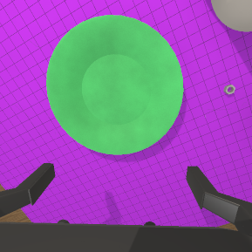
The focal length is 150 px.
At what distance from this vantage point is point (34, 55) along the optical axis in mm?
181

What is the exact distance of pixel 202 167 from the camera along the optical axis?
0.208 metres

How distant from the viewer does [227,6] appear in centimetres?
12.9

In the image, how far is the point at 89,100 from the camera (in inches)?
7.42

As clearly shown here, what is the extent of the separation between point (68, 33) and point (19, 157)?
0.185 meters

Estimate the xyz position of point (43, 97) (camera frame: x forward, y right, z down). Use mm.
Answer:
(198, -104, -36)

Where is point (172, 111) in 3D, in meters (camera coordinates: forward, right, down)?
(0.168, 0.052, -0.017)

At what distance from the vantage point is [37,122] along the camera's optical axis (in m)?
0.209

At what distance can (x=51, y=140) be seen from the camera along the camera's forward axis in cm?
21.7

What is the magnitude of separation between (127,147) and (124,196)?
3.66 inches

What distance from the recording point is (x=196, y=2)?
14.7 cm

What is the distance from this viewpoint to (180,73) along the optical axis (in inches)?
5.98
